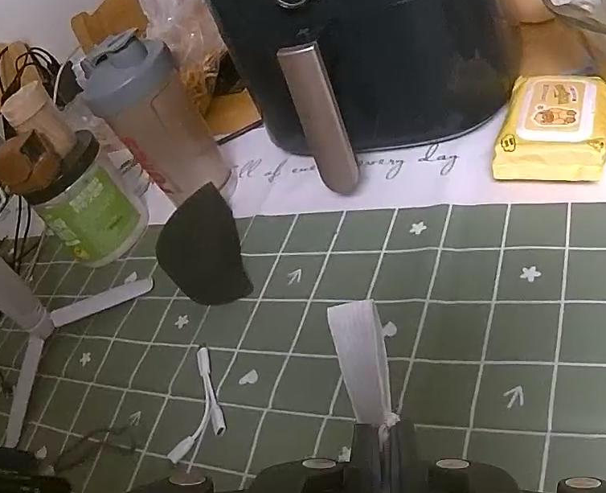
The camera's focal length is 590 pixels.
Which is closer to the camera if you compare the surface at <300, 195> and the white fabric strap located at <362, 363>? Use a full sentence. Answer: The nearer to the camera, of the surface at <300, 195> and the white fabric strap located at <362, 363>, is the white fabric strap located at <362, 363>.
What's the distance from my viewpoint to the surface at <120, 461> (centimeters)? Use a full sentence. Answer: The surface at <120, 461> appears at a camera distance of 43.8 centimeters.
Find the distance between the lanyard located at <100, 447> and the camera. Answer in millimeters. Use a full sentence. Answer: The camera sees the lanyard located at <100, 447> at a depth of 457 millimeters.
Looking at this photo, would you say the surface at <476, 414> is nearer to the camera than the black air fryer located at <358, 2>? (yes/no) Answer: yes
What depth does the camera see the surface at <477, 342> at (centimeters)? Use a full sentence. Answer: The camera is separated from the surface at <477, 342> by 38.3 centimeters.
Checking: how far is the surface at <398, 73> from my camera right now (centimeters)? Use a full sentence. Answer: The distance between the lens and the surface at <398, 73> is 48.9 centimeters.
